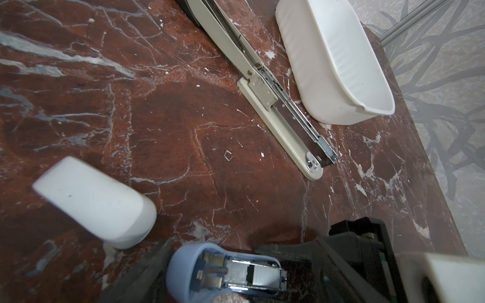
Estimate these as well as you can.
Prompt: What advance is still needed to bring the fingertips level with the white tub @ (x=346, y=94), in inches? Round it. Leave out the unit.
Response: 6

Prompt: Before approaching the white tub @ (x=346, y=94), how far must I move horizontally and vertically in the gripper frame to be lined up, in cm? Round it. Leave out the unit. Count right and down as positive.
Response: 13, -5

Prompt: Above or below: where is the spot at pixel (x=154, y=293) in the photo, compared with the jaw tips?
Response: below

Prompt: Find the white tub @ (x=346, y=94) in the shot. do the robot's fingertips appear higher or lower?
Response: lower

